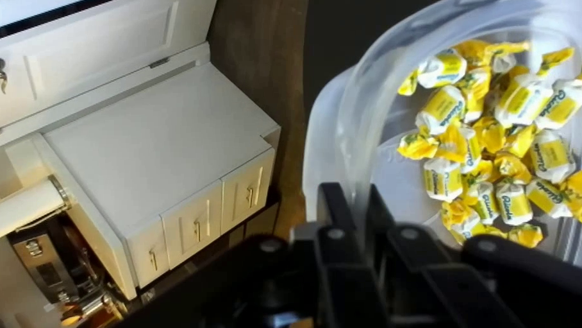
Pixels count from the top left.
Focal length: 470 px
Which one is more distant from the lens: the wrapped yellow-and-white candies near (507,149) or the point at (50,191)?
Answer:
The point at (50,191).
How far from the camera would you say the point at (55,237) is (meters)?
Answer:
2.21 m.
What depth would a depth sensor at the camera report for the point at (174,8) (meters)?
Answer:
1.80 m.
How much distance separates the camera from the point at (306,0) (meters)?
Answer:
1.57 m.
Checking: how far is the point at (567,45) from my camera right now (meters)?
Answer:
0.19 m.
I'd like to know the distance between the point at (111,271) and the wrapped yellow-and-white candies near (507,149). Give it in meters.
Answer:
2.04 m.
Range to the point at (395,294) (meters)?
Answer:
0.13 m.
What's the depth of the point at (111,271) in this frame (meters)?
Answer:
1.99 m.
